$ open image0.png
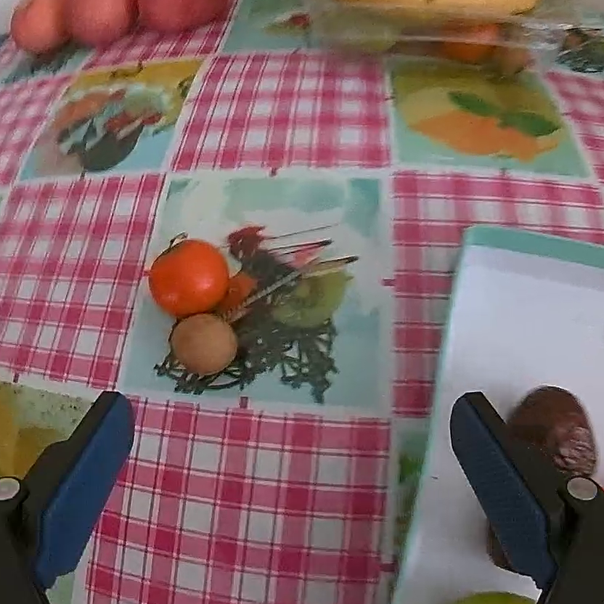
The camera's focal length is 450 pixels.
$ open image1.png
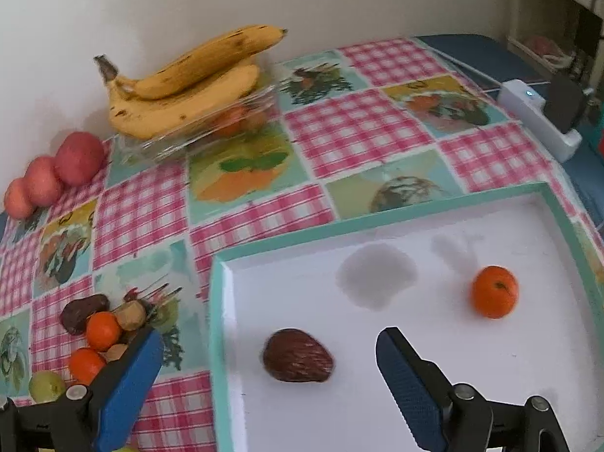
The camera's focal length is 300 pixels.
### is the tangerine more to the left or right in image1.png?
Right.

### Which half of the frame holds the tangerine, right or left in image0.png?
Left.

